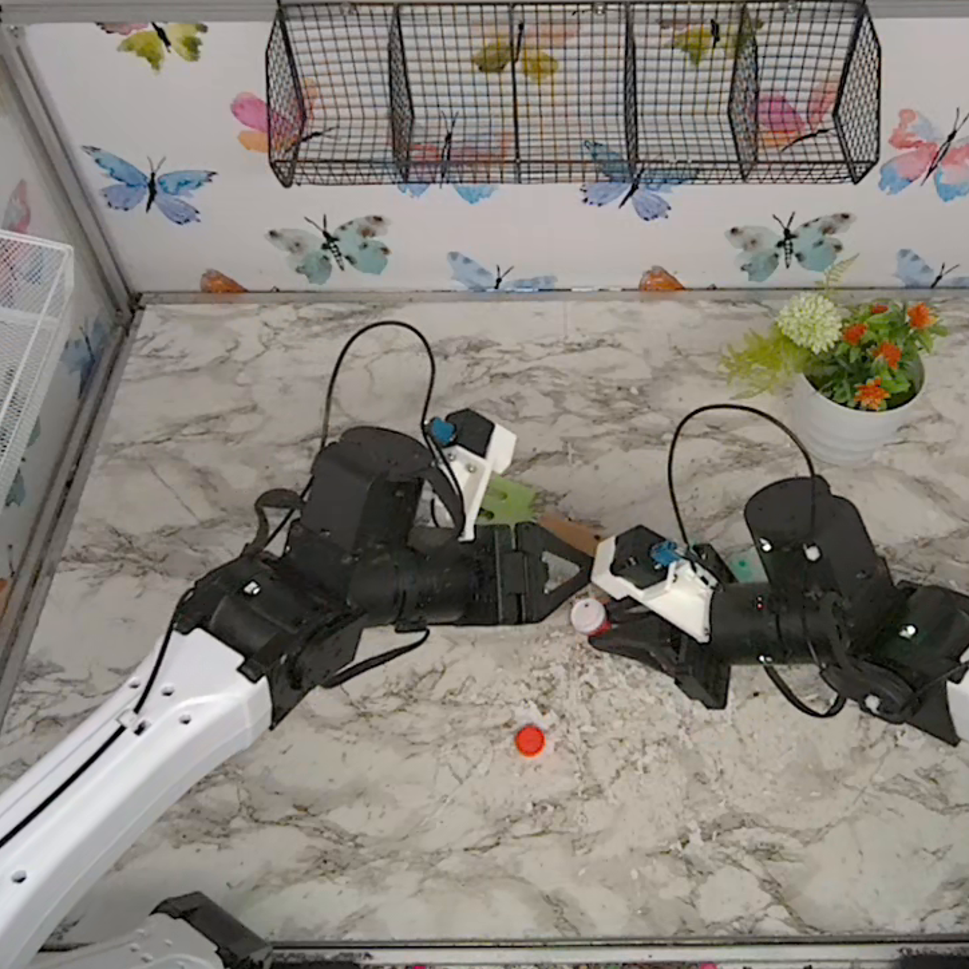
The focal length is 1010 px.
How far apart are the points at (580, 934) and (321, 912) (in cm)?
20.7
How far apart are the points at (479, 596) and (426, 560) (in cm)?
4.5
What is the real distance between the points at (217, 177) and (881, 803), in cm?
93.2
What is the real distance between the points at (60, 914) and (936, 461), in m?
0.91
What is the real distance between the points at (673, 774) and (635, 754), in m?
0.04
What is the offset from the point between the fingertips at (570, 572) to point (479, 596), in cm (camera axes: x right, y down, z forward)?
-6.1, 0.1, -8.3
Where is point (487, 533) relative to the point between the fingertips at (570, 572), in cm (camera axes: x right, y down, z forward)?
-5.6, -4.1, -8.7
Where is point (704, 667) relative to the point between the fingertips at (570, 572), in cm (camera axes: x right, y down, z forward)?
9.1, 5.6, -5.3
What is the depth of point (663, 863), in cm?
82.6
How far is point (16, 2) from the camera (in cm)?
94.3
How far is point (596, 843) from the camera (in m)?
0.84
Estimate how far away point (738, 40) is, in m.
0.97
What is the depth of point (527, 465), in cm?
108.1
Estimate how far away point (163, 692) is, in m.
0.50
